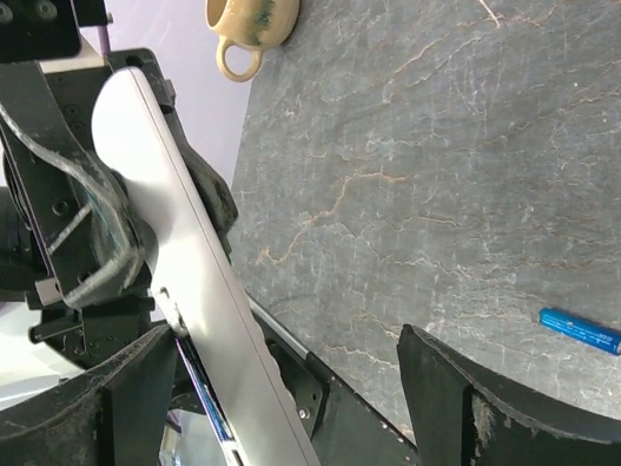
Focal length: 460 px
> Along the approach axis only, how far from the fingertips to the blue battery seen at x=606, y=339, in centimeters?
Roughly 4 cm.
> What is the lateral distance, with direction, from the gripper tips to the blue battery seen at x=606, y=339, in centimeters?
Roughly 16 cm right.
